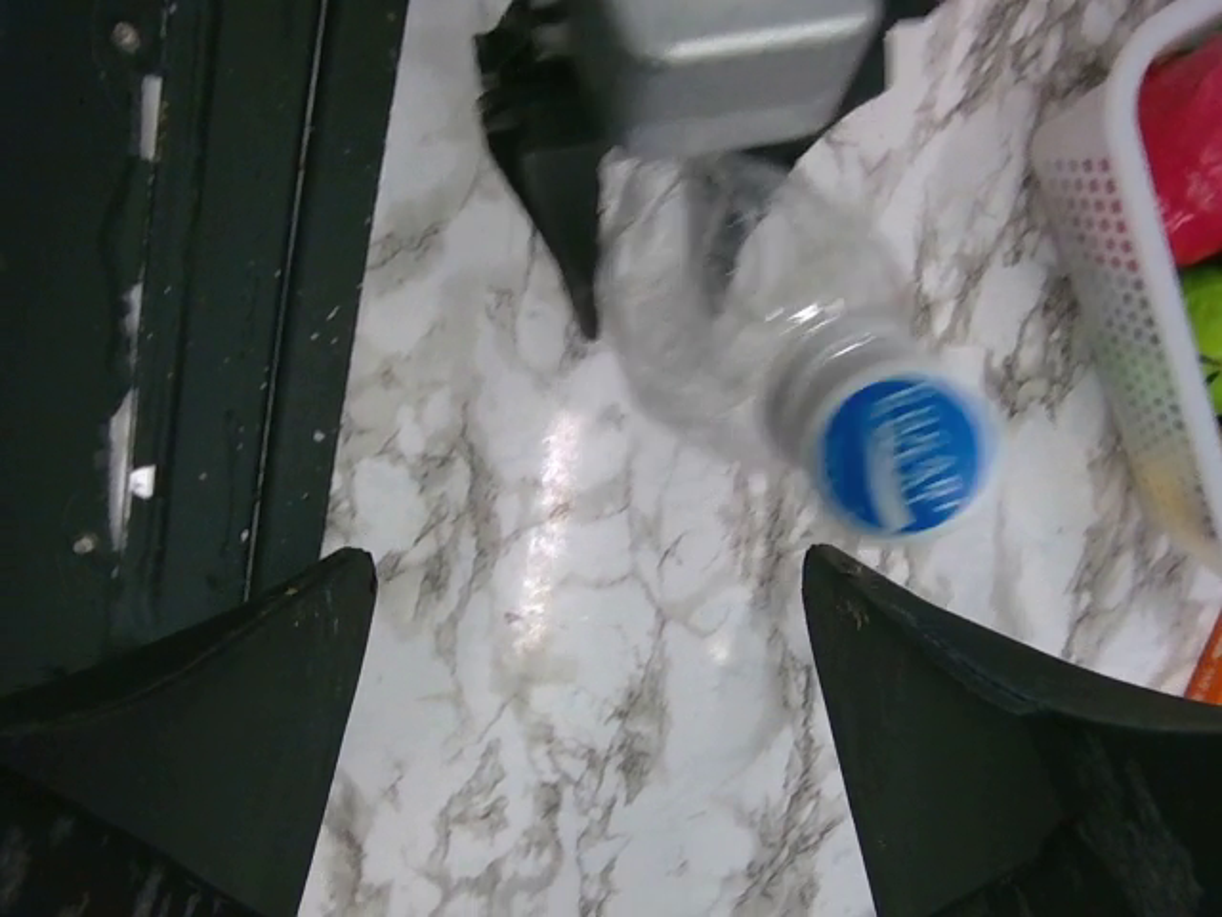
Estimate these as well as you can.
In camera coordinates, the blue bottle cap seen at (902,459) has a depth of 11.1 cm.
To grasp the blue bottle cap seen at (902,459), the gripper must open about 2.6 cm.
